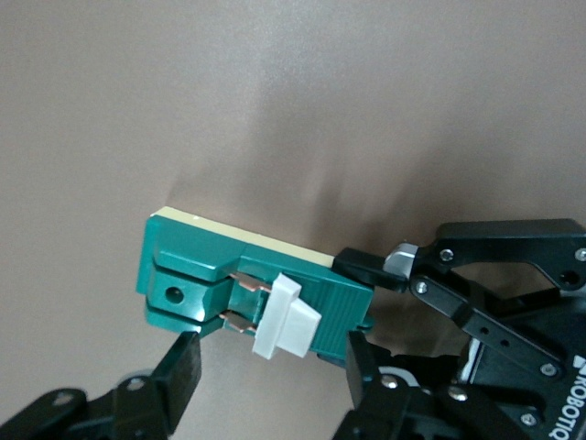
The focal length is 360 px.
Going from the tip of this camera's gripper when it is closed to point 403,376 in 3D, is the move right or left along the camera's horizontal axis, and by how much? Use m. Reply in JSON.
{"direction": "right", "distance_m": 0.062}

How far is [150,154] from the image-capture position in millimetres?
188

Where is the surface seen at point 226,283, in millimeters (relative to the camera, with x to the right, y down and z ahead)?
(-32, 29, 164)

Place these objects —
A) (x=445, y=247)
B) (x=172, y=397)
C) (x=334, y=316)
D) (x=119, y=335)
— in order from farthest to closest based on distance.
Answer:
(x=119, y=335)
(x=334, y=316)
(x=445, y=247)
(x=172, y=397)

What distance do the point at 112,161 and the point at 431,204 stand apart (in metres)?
0.17

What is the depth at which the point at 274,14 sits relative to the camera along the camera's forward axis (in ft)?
0.54

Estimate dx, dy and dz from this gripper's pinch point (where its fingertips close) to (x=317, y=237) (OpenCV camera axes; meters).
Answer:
(0.023, -0.051, 0.029)

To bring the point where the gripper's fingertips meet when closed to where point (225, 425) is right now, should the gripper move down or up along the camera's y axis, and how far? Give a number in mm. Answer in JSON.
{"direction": "down", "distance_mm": 78}

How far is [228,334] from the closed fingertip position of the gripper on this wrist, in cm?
6.1

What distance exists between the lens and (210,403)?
0.23 meters

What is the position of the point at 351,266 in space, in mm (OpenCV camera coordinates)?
(26, 21, 167)

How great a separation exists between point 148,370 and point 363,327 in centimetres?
13.9

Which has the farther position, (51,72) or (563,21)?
(51,72)

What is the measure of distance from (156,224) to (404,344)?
15.2 cm

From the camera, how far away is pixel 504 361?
150mm

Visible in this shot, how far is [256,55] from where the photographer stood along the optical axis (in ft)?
0.56

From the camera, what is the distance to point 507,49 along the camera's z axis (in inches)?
6.24

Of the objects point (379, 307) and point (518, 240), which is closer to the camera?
point (518, 240)

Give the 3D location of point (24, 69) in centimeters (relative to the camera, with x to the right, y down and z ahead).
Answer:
(-14.1, -7.9, 18.2)

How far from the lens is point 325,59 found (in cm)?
16.7

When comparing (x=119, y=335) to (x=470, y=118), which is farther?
(x=119, y=335)

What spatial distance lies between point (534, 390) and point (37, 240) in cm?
26.9

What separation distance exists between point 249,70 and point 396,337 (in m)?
0.17

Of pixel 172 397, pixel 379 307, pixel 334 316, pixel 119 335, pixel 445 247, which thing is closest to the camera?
pixel 172 397

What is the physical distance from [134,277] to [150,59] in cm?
12.2

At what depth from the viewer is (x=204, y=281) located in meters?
0.16

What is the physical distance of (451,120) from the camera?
6.66 inches
